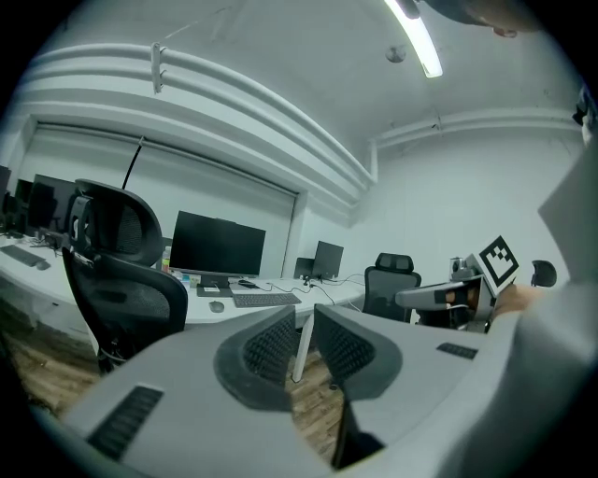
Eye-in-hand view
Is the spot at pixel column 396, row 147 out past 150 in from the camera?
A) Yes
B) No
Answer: B
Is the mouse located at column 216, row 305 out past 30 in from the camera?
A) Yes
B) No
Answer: B
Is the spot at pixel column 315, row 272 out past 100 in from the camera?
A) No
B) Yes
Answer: A
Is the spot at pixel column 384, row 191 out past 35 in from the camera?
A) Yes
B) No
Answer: A
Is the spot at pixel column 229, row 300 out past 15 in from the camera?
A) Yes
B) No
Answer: A
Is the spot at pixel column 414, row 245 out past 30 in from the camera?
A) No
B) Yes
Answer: B
